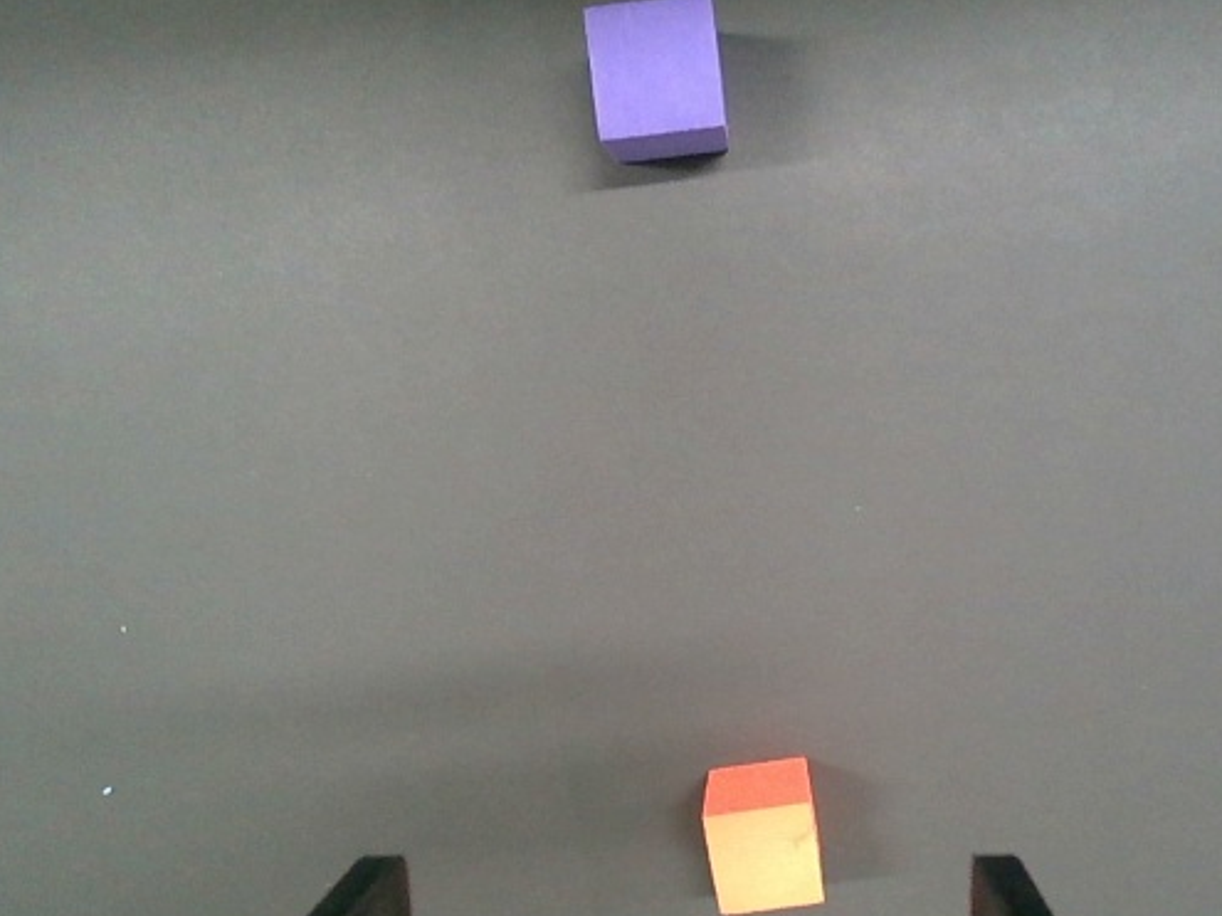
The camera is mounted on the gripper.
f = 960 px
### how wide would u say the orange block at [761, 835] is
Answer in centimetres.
Around 6.6 centimetres

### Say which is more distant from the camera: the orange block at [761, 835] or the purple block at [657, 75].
The orange block

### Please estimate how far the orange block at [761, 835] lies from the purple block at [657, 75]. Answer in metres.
Around 0.402 metres

